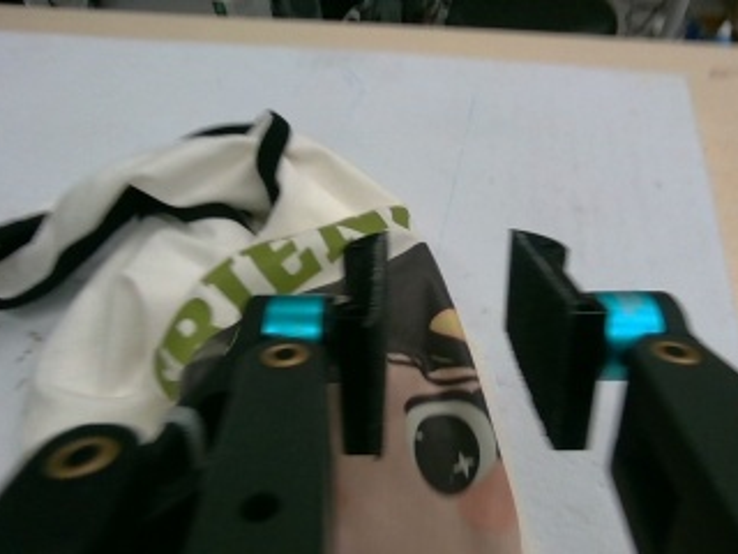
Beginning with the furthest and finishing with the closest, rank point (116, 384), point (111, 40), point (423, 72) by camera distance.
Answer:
point (111, 40)
point (423, 72)
point (116, 384)

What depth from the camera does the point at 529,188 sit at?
0.25 m

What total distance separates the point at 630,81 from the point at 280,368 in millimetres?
319

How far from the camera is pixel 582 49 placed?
1.104ft

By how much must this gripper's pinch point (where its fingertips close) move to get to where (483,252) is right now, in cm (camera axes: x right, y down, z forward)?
(3.6, -1.7, 11.2)

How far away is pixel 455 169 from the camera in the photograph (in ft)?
0.86

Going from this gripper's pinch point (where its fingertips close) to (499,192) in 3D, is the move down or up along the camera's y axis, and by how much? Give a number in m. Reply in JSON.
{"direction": "up", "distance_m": 0.049}

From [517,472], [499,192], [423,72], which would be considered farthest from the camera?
[423,72]

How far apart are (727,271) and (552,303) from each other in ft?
0.56

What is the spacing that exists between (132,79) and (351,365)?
35.7cm

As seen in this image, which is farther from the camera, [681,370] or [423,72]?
[423,72]

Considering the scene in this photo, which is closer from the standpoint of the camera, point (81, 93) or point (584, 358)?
point (584, 358)

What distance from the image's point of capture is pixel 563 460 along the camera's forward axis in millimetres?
161

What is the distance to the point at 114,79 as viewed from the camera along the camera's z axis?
363 millimetres

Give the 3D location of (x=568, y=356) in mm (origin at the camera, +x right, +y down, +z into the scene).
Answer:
(32, 13, 78)

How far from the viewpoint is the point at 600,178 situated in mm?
247

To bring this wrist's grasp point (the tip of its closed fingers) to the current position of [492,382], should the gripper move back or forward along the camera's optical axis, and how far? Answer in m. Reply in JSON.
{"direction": "forward", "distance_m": 0.071}

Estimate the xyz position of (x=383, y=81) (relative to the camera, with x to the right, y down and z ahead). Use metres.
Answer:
(0.010, -0.127, 0.326)

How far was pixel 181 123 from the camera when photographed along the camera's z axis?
31.7 cm

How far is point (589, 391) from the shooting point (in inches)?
3.11

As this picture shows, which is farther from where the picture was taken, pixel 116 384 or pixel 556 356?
pixel 116 384

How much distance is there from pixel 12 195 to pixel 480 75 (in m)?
0.28

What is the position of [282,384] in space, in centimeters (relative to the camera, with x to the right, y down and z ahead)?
(-1.1, 1.4, 6.8)

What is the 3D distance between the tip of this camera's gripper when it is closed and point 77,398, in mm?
145

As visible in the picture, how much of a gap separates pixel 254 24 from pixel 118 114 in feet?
0.47

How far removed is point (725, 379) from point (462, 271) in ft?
0.51

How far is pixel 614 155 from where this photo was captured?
25.7 cm
